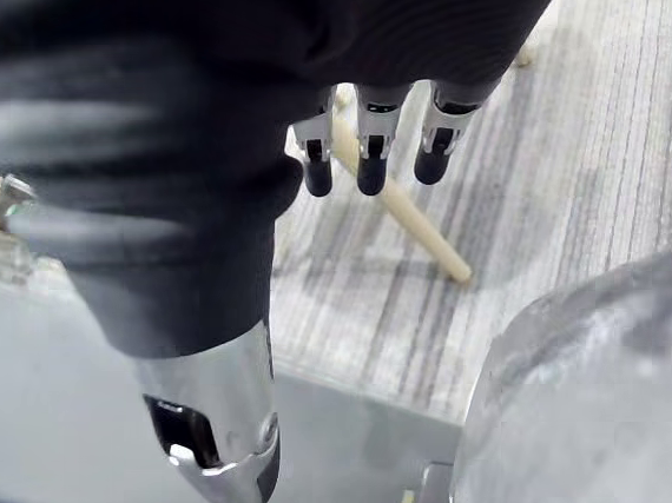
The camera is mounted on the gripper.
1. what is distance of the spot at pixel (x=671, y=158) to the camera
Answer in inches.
13.2 inches
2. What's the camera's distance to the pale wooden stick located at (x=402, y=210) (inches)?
13.7 inches
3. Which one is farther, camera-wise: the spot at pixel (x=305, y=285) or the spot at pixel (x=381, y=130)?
the spot at pixel (x=305, y=285)
